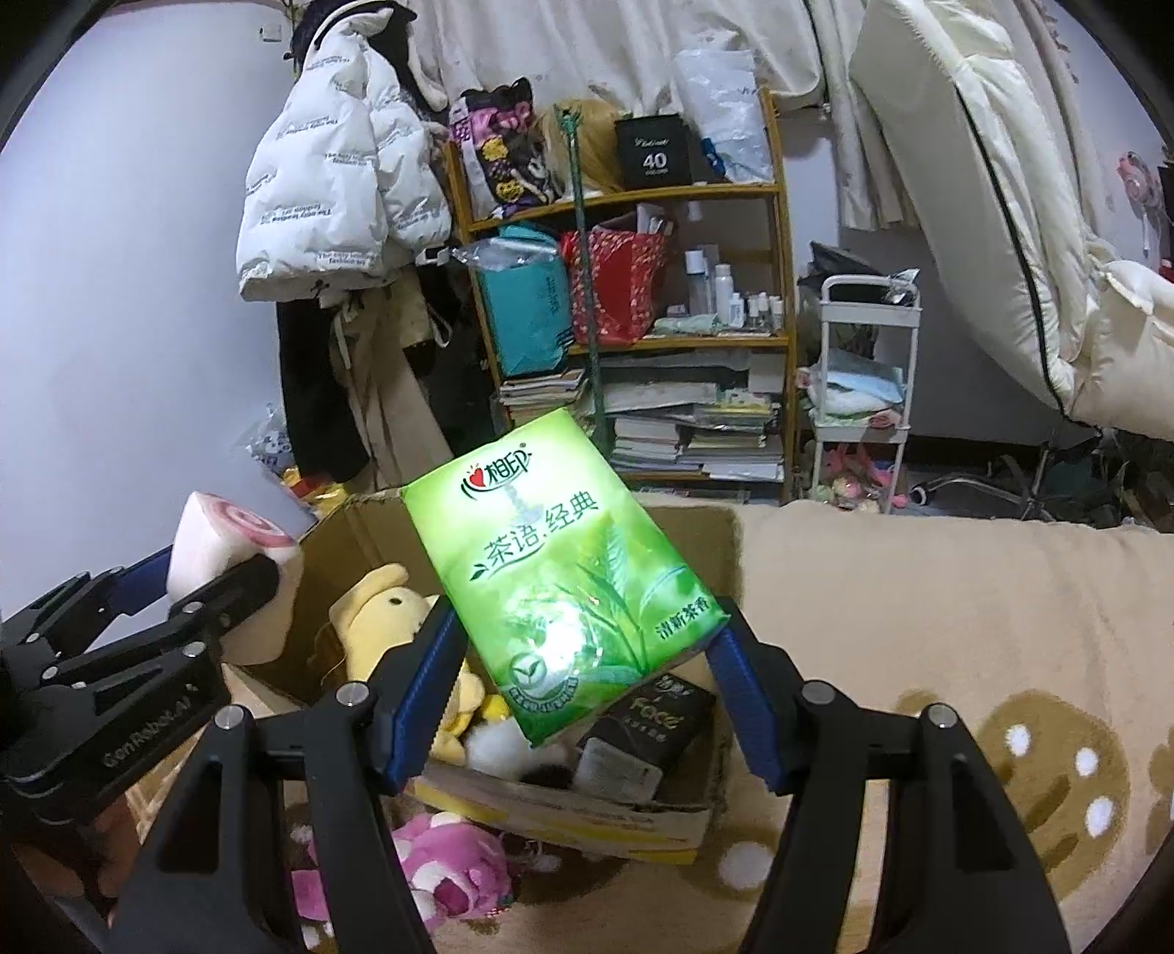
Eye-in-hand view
Q: Which way, left or right, should the green tissue pack be dragged across the image to reach the yellow bear plush seen at (376, 614)?
A: left
Q: Which way does the green tissue pack need to move relative to the camera to reach the yellow bear plush seen at (376, 614), farther or closer?
A: farther
Q: Is the green tissue pack skinnier than 7 centimetres? Reply YES or NO.
A: YES
Q: Imagine sliding the yellow bear plush seen at (376, 614) to where the pink plush seen at (454, 866) is: how far left/right, up/down and forward/back does it go, by the camera's axes? In cm, please.
A: 4.5 centimetres right; 10.1 centimetres down; 5.9 centimetres back
